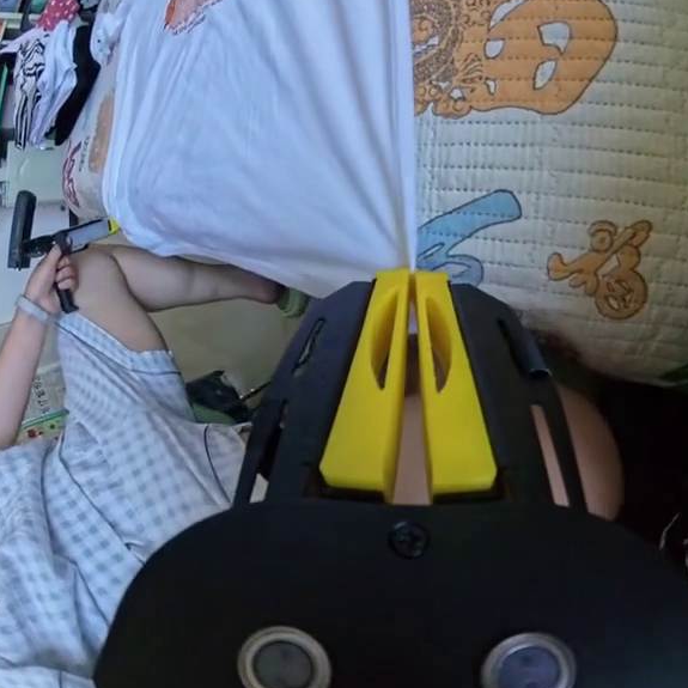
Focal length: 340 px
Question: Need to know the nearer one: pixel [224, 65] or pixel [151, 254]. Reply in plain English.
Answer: When pixel [224, 65] and pixel [151, 254] are compared by distance to the camera, the closer is pixel [224, 65].

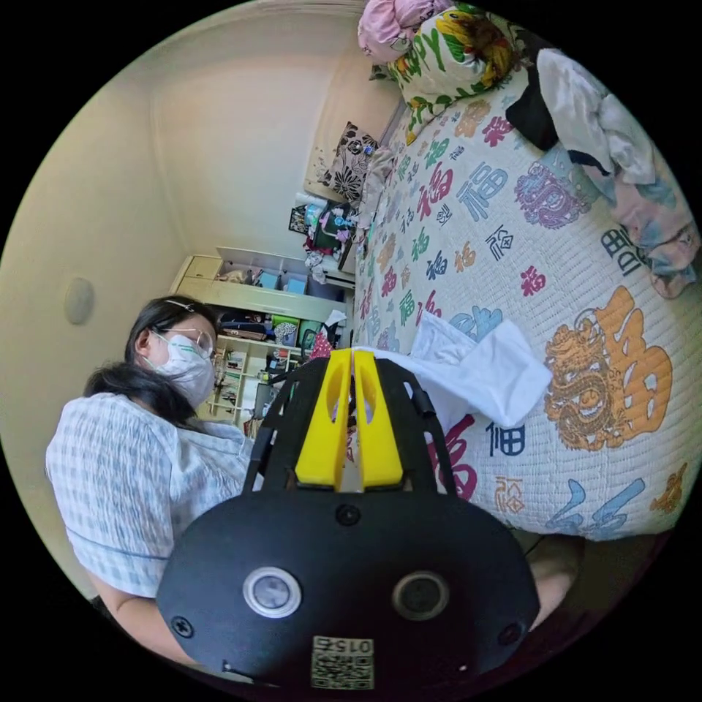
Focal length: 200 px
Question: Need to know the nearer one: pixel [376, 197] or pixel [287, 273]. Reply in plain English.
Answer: When pixel [376, 197] and pixel [287, 273] are compared by distance to the camera, the closer is pixel [376, 197].

